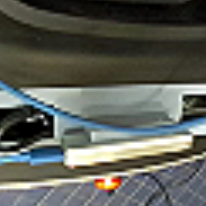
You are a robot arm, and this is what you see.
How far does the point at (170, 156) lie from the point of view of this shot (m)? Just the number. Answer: 0.283
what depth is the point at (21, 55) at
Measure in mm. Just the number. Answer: 215
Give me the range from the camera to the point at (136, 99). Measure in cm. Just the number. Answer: 25.3
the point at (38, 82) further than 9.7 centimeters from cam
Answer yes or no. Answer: yes
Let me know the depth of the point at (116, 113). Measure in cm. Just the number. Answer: 25.0
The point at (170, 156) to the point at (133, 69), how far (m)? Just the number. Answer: 0.096
